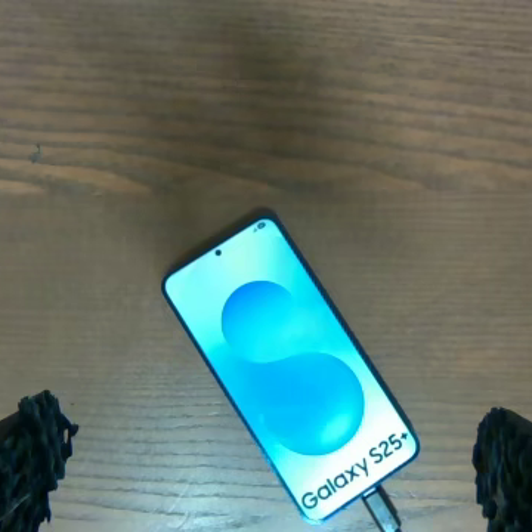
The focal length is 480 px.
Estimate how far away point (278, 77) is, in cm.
28.9
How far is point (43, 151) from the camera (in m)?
0.28
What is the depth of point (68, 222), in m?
0.27
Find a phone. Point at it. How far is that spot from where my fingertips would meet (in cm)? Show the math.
Where the fingertips would meet: at (266, 436), depth: about 9.5 cm
Phone: at (312, 399), depth: about 25.9 cm
Ahead = object depth - fingertip depth = 25.9 - 9.5 = 16.4 cm
Right of the fingertips: about 2.3 cm
Down from the fingertips: about 3.8 cm
Straight-line distance = sqrt(ahead^2 + right^2 + down^2) = sqrt(16.4^2 + 2.3^2 + 3.8^2) = 17.0 cm
